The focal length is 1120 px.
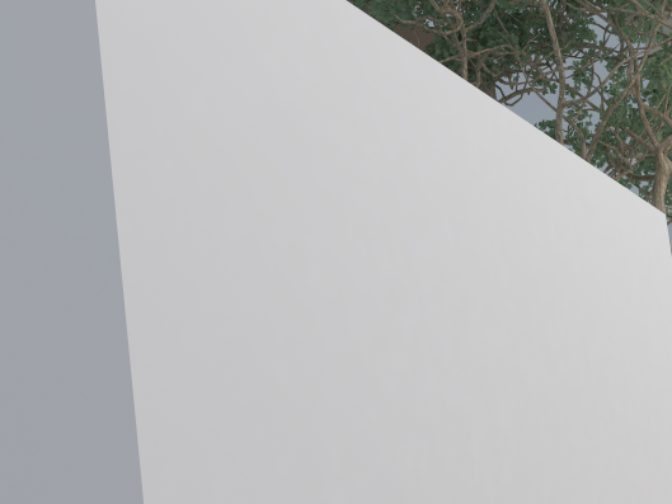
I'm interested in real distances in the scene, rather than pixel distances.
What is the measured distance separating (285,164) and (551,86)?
7.12 meters

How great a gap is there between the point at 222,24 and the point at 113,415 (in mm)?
1012

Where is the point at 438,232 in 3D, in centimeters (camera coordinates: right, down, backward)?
(32, -6, -346)

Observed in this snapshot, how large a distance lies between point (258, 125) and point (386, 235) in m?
0.60

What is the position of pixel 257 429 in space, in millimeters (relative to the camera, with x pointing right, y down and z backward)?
(-173, 388, -2438)

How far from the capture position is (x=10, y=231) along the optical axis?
2.37m

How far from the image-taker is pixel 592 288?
4631 mm

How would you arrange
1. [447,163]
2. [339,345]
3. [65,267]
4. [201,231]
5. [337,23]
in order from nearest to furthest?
[65,267]
[201,231]
[339,345]
[337,23]
[447,163]

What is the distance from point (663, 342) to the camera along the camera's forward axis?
213 inches

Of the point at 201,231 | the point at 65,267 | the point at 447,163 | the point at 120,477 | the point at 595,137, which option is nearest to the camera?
the point at 120,477

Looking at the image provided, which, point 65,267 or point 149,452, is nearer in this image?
point 149,452

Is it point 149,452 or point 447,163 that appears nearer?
point 149,452

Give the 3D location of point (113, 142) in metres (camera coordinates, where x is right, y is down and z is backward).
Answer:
(-0.43, -0.21, -2.27)

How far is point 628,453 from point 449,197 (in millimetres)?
1670

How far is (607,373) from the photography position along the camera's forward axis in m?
4.58

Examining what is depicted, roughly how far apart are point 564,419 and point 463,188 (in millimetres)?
981

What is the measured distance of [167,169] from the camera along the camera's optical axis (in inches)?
94.2

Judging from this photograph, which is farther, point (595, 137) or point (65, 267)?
point (595, 137)

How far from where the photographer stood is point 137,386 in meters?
2.15

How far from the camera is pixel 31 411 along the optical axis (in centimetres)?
227

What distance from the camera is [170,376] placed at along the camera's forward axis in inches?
88.1

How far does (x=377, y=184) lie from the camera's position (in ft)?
10.5

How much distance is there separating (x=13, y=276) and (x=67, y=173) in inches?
9.7
